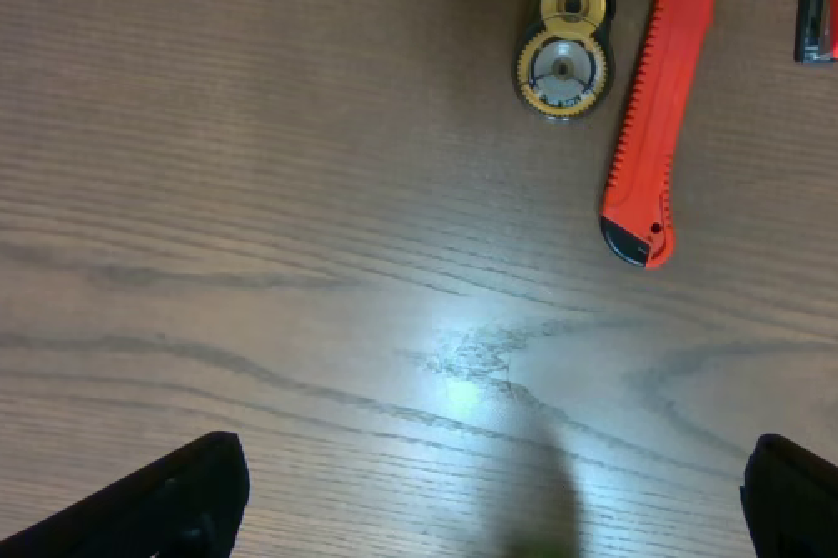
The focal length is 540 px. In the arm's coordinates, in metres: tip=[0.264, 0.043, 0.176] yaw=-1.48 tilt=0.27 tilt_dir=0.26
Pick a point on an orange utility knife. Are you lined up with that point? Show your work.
Orange utility knife: pixel (636, 209)
Going straight down, the gripper lands at: (504, 268)
Gap right in the picture ≈ 0.062 m
Gap up in the picture ≈ 0.032 m
Picture right, in the arm's axes = (cos(yaw), sin(yaw)) = (cos(-1.48), sin(-1.48)) = (0.091, -0.996)
Picture up, in the arm's axes = (-sin(yaw), cos(yaw)) = (0.996, 0.091)
Move = gap right × picture right + gap up × picture up = 0.062 × (0.091, -0.996) + 0.032 × (0.996, 0.091) = (0.038, -0.059) m
New position = tip + move = (0.264, 0.043) + (0.038, -0.059) = (0.302, -0.016) m
Distance to move = √(0.038² + (-0.059)²) = 0.070 m
Lined up (within 0.02 m)? 0.070 ≥ 0.02, so no
